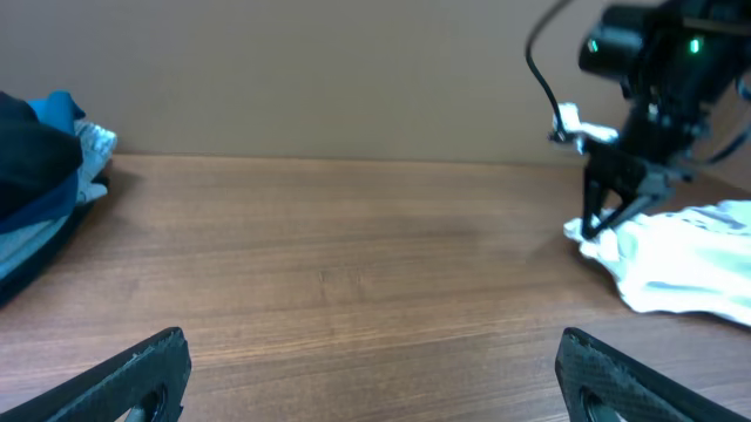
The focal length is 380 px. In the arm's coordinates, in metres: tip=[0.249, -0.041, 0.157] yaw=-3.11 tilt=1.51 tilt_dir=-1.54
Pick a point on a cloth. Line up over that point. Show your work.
Cloth: pixel (674, 256)
Where the gripper would land: below the picture
Offset right in the picture ≈ 0.333 m
Offset up in the picture ≈ 0.260 m
Picture right, in the arm's axes = (cos(yaw), sin(yaw)) = (cos(-3.11), sin(-3.11)) = (-1.000, -0.032)
Picture up, in the arm's axes = (-sin(yaw), cos(yaw)) = (0.032, -1.000)
Move = offset right × picture right + offset up × picture up = 0.333 × (-1.000, -0.032) + 0.260 × (0.032, -1.000) = (-0.325, -0.271) m
Target = tip + move = (0.249, -0.041) + (-0.325, -0.271) = (-0.076, -0.312) m
Distance to move = √((-0.325)² + (-0.271)²) = 0.423 m
Lined up already (within 0.02 m)? 0.423 ≥ 0.02, so no
